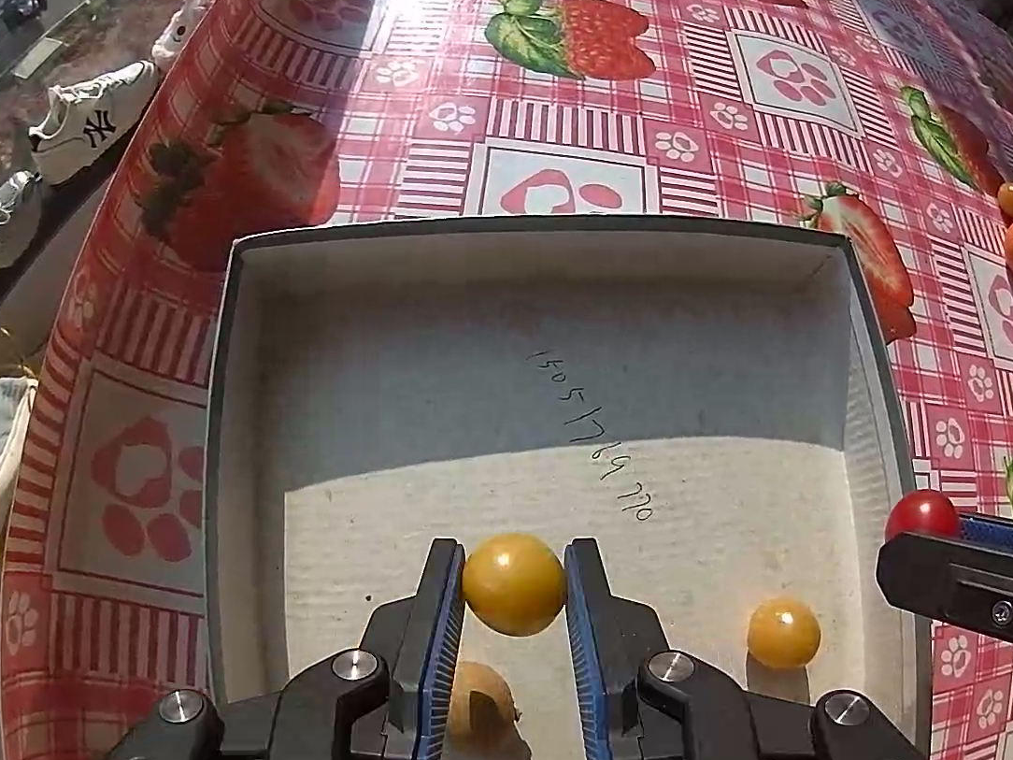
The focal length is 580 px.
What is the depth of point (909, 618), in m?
0.144
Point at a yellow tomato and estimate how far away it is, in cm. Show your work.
Pixel: (511, 577)
Edge pixels: (479, 545), (549, 623)
Size in the image = √((549 - 479)² + (623 - 545)²) = 105 px
Physical size ≈ 2.1 cm
Depth = focal length · physical size / size in the image = 580 · 2.1 / 105 = 11.6 cm
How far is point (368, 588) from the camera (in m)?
0.163
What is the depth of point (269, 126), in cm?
20.3
